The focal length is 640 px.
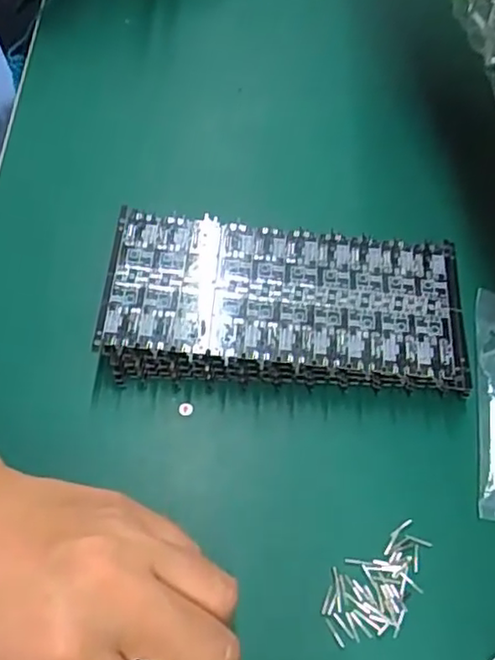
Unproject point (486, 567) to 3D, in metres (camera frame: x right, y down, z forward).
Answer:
(0.101, 0.100, 0.269)

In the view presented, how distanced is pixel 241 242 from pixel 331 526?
14.0cm

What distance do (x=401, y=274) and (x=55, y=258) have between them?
430 millimetres

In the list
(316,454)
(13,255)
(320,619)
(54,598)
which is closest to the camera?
(54,598)

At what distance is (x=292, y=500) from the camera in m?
0.277

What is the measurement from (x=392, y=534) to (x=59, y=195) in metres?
0.452

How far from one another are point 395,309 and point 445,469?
7.7 cm

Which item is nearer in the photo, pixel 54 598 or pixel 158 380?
pixel 54 598

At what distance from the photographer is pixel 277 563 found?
0.870 feet

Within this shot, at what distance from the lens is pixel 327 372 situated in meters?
0.291

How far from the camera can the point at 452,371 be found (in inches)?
11.49

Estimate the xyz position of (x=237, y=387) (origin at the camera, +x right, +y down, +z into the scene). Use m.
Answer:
(-0.005, 0.027, 0.304)

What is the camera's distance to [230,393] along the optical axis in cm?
30.4

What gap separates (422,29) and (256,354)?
1.102ft

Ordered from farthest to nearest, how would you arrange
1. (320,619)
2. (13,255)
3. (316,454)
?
(13,255), (316,454), (320,619)

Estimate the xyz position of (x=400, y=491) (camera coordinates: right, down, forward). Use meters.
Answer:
(0.068, 0.072, 0.284)

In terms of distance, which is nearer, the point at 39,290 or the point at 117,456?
the point at 117,456

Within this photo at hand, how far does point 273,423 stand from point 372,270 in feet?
0.292

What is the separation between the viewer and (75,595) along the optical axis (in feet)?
0.643

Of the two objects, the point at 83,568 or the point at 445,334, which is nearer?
the point at 83,568

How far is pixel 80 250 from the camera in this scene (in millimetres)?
648

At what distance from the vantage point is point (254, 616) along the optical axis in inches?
10.02

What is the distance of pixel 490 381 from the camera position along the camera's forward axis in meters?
0.312
